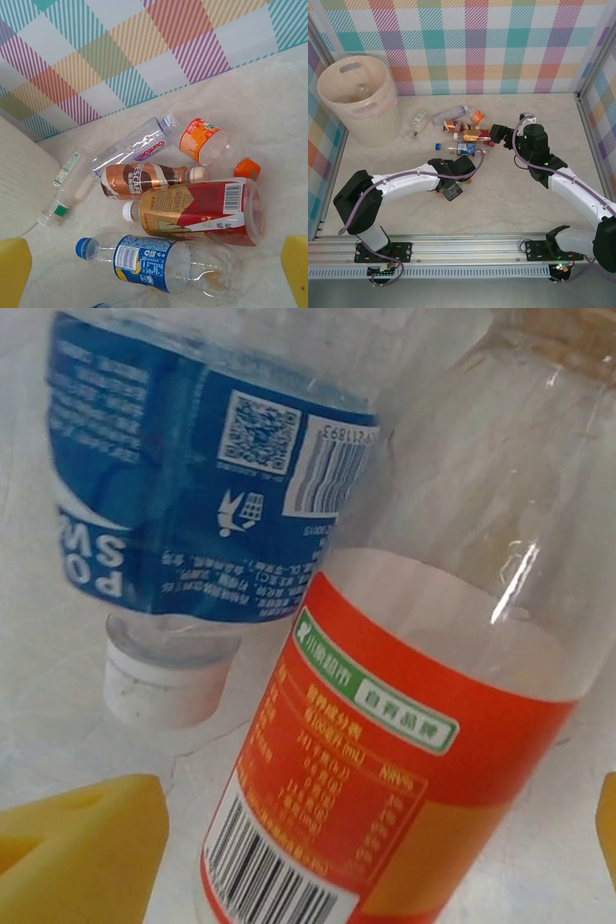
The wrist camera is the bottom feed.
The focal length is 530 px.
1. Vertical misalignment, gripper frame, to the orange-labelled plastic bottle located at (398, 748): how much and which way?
About 13 mm up.
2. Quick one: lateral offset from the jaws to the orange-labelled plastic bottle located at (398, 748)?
3 mm right.
